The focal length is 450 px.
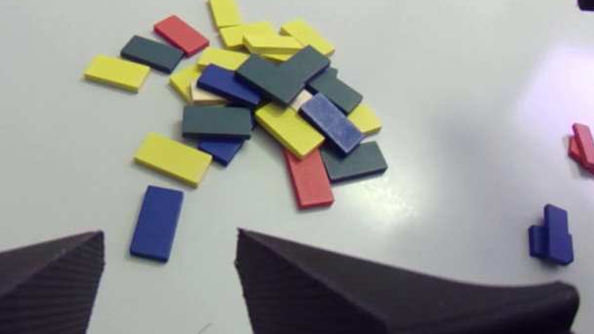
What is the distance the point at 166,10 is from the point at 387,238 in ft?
0.787

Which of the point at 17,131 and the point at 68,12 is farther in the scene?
the point at 68,12

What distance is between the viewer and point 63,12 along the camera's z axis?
311 mm

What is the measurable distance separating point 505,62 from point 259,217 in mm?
286

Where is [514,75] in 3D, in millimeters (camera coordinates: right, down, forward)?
(208, -76, 377)

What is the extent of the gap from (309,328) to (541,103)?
36.1 centimetres

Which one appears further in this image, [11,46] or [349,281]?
[11,46]

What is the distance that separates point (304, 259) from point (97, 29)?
28.4 cm

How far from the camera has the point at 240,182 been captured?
0.856ft

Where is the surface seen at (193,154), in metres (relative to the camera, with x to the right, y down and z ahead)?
(-0.061, -0.007, 0.259)

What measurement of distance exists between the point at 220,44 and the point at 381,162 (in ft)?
0.476

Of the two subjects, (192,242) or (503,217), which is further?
(503,217)

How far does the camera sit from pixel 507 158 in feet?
1.042

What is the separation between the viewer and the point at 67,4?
0.318m

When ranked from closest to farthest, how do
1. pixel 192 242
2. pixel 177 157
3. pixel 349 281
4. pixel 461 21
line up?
1. pixel 349 281
2. pixel 192 242
3. pixel 177 157
4. pixel 461 21

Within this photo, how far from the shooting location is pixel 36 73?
273 millimetres

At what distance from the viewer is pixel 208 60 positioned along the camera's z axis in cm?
29.6

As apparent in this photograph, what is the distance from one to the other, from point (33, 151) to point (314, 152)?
0.174 m

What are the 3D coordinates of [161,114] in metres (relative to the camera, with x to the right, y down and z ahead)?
(-0.086, -0.033, 0.275)

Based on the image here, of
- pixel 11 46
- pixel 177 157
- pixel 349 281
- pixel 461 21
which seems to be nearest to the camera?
pixel 349 281

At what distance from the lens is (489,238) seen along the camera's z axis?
27.6 centimetres

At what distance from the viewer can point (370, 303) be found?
7.7 centimetres

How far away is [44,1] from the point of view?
316mm
